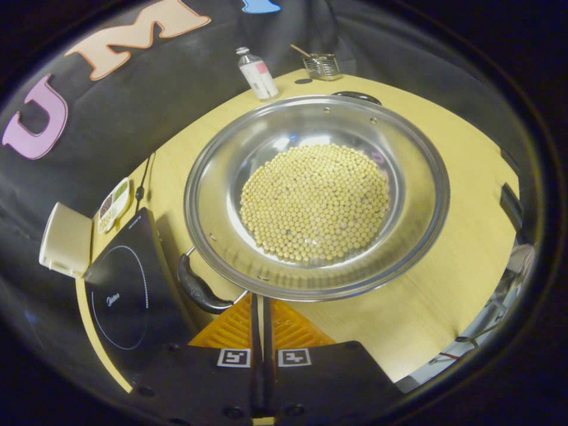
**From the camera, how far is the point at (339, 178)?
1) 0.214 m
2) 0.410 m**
1

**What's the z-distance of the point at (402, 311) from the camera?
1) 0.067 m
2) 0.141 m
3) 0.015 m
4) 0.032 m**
2

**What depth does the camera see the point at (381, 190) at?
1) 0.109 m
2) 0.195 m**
2

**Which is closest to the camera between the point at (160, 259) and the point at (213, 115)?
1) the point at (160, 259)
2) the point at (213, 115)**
1

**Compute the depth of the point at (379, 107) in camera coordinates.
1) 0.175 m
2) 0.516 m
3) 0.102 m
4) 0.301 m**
1

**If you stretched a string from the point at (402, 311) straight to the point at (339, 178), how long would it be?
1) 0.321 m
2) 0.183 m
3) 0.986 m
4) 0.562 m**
2

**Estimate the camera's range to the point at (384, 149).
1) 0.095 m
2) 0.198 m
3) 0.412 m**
2

